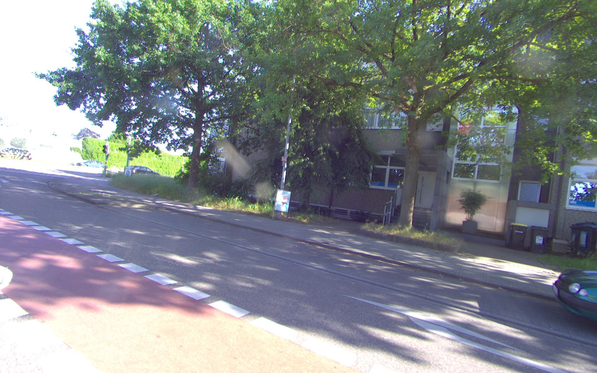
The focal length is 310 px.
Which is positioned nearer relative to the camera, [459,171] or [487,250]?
[487,250]

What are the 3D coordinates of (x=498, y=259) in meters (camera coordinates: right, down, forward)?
(6.32, 1.96, 9.76)

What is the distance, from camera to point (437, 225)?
14.9m

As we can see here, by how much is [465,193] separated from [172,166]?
75.4 m

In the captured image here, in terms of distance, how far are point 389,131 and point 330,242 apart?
3.74 metres

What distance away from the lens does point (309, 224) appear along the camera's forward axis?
13.1 meters

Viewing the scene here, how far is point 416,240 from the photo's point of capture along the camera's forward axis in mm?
10100

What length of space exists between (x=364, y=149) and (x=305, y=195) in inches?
152

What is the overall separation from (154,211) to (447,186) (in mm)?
14954

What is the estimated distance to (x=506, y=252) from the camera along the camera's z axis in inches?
455

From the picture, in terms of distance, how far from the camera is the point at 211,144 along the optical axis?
22812 millimetres

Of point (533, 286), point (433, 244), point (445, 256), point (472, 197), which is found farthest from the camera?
point (472, 197)

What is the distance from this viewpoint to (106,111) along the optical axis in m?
16.1

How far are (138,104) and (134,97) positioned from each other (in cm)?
125

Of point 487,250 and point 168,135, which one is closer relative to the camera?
point 487,250

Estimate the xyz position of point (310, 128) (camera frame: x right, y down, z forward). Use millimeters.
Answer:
(489, -3018, 14528)

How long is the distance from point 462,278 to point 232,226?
23.1ft

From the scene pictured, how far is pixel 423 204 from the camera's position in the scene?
1902cm

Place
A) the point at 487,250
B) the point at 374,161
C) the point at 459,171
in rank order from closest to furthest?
the point at 487,250
the point at 374,161
the point at 459,171

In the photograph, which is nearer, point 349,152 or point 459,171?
point 349,152

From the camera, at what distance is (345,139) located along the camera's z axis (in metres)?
15.6

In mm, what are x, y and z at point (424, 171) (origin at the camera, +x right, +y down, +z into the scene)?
(7759, -1417, 19042)

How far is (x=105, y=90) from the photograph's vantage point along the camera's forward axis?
1329 centimetres
